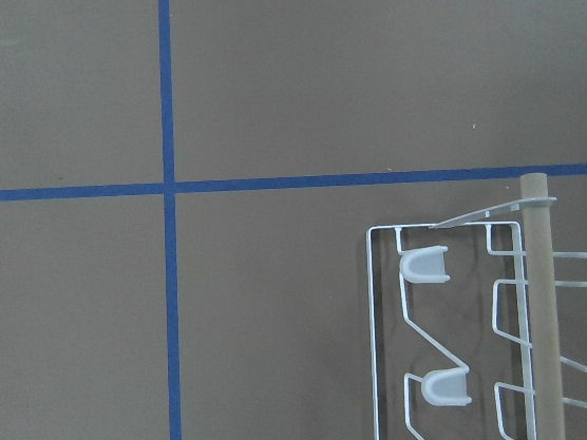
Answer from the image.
1. From where this photo was taken, how far away is the spot at (203, 68) in metres?
0.457 m.
2. distance camera the spot at (313, 254)
(in metres)
0.439 m.
3. Range to the spot at (524, 77) in metres?
0.453 m.
4. Estimate the distance from the camera to the spot at (477, 330). (in metres)
0.429 m.
5. What distance is the spot at (79, 163) from the camera at in metres?
0.449 m.
6. What is the direct line distance between the spot at (313, 254) and the spot at (90, 199) in metres?
0.208 m.
7. What is the depth value of the spot at (370, 386) in metres?
0.426 m.
8. Depth reading at the spot at (90, 199) in metres?
0.446 m.
